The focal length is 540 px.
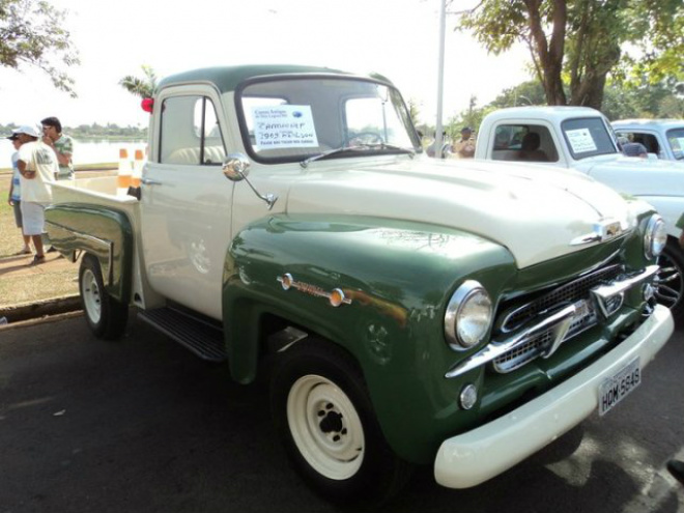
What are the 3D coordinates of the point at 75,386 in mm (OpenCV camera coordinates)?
(-1822, 884, 3693)

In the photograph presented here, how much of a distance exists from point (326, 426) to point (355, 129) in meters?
1.82

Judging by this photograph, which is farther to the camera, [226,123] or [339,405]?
[226,123]

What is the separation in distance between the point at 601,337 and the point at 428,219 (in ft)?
3.29

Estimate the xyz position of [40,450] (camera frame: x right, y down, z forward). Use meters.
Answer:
(-1.64, 1.06, 2.95)

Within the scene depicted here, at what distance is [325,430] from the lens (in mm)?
2441

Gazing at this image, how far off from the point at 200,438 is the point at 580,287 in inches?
84.6

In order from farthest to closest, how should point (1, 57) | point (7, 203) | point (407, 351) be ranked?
point (1, 57) → point (7, 203) → point (407, 351)

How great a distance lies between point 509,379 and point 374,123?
6.52 ft

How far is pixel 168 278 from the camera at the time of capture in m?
3.61

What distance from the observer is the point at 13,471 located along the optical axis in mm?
2762

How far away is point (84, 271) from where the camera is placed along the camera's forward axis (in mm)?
4598

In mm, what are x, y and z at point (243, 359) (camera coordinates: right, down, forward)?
(-479, 497, 2619)

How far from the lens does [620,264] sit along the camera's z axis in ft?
9.08

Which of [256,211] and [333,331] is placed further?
[256,211]

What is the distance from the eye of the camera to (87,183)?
5.38 meters

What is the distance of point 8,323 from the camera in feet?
16.0

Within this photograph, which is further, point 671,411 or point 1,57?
point 1,57

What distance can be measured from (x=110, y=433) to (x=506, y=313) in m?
2.33

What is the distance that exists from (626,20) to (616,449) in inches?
294

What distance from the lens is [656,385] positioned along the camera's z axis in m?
3.51

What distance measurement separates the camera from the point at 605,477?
257 cm

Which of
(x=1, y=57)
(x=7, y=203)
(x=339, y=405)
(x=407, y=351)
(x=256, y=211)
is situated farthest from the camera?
(x=1, y=57)
